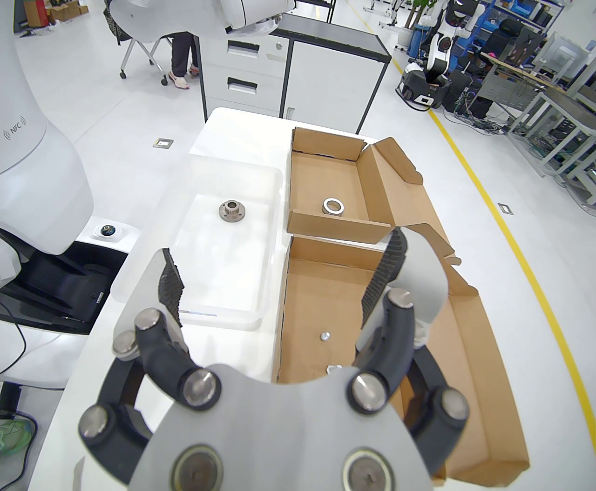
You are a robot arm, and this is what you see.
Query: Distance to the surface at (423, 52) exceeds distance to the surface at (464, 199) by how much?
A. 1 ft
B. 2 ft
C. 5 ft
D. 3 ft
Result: C.
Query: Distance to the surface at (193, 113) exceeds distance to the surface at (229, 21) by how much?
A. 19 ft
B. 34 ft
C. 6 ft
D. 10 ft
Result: C.
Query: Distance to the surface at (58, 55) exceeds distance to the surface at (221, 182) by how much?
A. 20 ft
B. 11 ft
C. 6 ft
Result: C.
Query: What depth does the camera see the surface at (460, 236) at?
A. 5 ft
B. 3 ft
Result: A.
